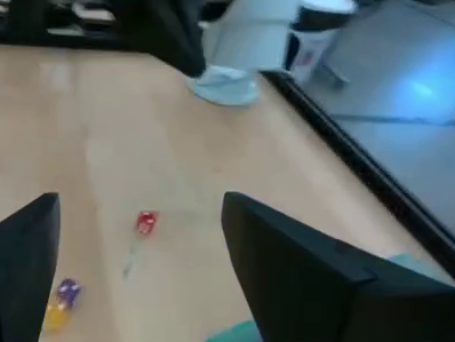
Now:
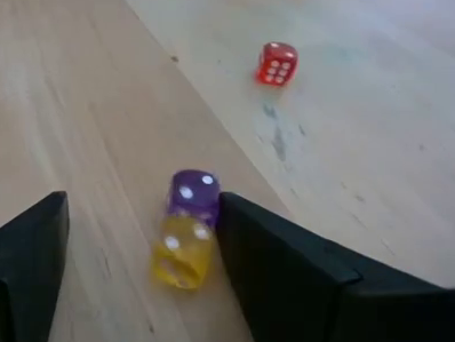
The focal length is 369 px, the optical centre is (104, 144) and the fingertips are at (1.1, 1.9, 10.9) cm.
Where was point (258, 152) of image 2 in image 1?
[113, 272]
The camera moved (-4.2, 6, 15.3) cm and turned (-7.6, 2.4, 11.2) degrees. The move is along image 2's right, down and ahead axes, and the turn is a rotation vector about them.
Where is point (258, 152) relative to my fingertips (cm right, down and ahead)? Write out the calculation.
In image 1: (113, 272)
Lens distortion: small
Corrected for the turn = (113, 272) rotated by (7.6, -2.4, -11.2) degrees = (117, 217)
Parallax in x = 117 − 258 = -141 px
Pixels from centre = 117 − 104 = 13 px
Depth = (focal length × move right − pixels from centre × move ahead) ÷ parallax = (369 × (-4.2) − 13 × 15.3) ÷ (-141) = (-1549.8 − 198.9) ÷ (-141) = -1748.7 ÷ (-141) = 12.4 cm
Right of the camera = (x − centre x) × depth ÷ focal length = (258 − 104) × 12.4 ÷ 369 = 5.2 cm
Down from the camera = (y − centre y) × depth ÷ focal length = (152 − 144) × 12.4 ÷ 369 = 0.3 cm
Offset = (right, down, depth) − fingertips = (5.2, 0.3, 12.4) − (1.1, 1.9, 10.9) = (4.1, -1.6, 1.5) cm
Would closing now pinch that exact spot? no
